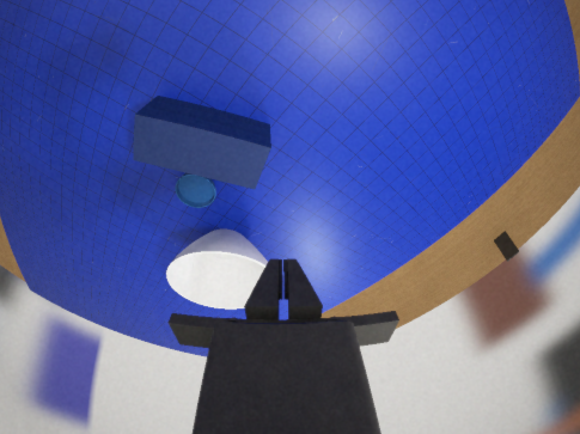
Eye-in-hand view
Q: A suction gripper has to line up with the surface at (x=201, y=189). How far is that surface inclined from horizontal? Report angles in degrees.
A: 0
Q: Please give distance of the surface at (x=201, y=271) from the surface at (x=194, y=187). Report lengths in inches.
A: 6.3
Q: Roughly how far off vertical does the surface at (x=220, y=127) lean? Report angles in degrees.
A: 0
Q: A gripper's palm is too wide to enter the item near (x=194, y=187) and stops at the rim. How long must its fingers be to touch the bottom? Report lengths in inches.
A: 0.3
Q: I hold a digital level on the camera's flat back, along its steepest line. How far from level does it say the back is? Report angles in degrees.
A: 45
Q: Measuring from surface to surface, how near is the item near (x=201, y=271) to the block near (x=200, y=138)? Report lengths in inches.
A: 3.5
